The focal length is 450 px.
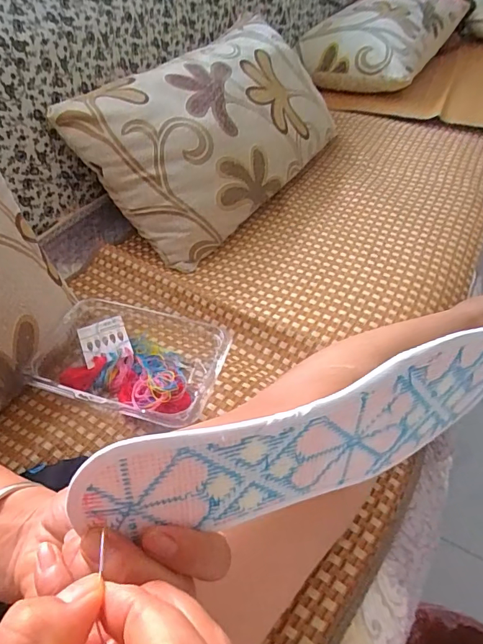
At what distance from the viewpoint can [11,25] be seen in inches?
25.92

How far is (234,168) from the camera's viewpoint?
807 mm

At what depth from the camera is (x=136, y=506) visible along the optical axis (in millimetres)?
178

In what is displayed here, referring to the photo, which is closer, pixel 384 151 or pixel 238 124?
pixel 238 124

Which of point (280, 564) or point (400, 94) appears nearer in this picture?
point (280, 564)

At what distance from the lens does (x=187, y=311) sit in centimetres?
71.0

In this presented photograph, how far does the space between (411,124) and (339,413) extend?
1.261m

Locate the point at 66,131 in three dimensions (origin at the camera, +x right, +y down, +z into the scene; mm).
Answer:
(-283, -304, 686)

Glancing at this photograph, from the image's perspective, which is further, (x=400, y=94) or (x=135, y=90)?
(x=400, y=94)

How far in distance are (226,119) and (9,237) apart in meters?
0.487

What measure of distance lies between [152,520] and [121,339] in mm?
443

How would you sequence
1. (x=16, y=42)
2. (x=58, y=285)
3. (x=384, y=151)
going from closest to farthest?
(x=58, y=285)
(x=16, y=42)
(x=384, y=151)

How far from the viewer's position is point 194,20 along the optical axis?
1.018 m

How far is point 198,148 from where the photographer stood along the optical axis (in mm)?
755

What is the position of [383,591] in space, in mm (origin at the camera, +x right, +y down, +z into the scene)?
(129, 252, 434)

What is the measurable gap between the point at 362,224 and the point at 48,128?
1.894ft

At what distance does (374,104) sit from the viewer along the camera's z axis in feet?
4.378

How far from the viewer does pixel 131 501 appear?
0.176 meters

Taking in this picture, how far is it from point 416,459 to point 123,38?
0.868m

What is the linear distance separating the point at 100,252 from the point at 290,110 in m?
0.501

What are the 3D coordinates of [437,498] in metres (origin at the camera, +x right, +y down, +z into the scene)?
(0.219, 0.203, 0.544)

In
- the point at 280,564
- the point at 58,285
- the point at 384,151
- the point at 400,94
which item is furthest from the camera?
the point at 400,94

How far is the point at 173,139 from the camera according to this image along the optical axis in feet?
2.438
